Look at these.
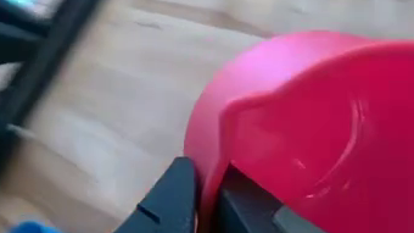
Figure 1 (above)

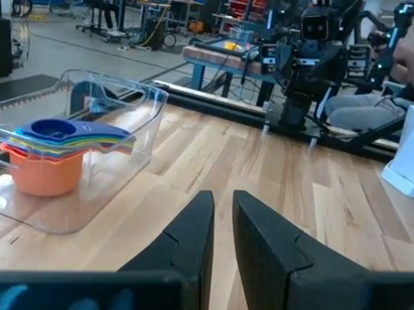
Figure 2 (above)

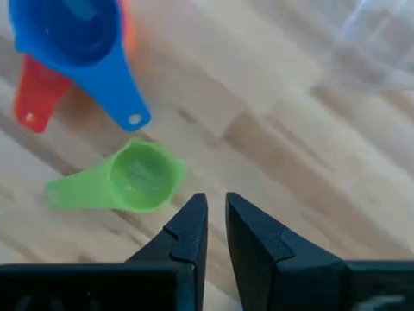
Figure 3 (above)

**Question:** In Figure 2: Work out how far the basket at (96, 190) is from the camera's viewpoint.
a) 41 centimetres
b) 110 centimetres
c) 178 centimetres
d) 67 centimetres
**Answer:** a

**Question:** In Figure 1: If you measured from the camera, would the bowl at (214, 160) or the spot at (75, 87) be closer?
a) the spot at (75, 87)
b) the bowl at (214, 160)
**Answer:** b

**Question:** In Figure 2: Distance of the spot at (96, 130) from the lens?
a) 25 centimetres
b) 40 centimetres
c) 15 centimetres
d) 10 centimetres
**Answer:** b

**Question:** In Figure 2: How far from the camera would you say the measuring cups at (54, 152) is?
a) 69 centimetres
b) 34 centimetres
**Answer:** b

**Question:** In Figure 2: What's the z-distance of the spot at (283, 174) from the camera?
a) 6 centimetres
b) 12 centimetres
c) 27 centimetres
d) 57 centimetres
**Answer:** d

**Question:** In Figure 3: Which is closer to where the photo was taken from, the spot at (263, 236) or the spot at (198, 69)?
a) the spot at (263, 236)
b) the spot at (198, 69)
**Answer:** a

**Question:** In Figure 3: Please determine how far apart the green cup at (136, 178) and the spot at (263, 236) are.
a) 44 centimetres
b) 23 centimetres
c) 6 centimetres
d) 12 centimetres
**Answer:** b

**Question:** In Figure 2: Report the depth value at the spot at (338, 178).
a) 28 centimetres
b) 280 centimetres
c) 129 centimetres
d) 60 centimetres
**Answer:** d

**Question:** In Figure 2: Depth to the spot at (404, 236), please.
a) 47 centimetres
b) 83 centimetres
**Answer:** a

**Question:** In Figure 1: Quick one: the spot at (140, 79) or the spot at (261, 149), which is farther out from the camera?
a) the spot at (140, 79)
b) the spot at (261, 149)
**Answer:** a

